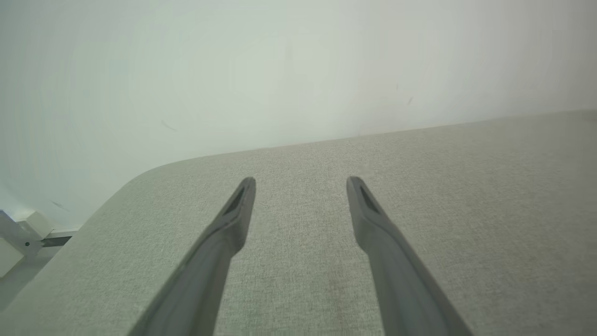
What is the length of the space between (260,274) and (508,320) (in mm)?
187

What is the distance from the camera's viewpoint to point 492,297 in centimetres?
15.9

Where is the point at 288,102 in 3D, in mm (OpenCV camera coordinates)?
(-26, -185, 553)

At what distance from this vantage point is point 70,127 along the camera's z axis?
57.1 cm

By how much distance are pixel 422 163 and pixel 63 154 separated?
2.915 ft

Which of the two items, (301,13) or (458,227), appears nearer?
(458,227)

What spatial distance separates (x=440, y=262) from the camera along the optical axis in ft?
0.608

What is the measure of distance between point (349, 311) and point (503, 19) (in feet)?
2.216

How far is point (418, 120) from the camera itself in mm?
581

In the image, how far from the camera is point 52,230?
74.5 centimetres

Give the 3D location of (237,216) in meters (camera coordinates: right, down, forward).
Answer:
(-0.023, 0.015, 0.087)

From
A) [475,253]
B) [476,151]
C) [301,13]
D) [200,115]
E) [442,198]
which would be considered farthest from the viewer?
[200,115]

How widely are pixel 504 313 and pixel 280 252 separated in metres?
0.176

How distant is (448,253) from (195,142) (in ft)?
1.955

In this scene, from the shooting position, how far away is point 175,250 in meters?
0.240

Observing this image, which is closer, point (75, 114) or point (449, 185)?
point (449, 185)

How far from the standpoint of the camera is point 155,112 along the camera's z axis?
556 mm

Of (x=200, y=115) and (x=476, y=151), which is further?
(x=200, y=115)

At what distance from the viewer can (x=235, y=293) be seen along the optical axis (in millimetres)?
191

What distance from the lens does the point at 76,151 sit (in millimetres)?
607

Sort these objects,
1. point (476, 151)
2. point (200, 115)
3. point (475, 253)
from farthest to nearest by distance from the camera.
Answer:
point (200, 115) > point (476, 151) > point (475, 253)

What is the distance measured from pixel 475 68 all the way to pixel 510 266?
0.537m

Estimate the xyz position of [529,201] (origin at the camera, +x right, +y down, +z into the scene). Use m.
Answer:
(0.240, 0.024, 0.225)
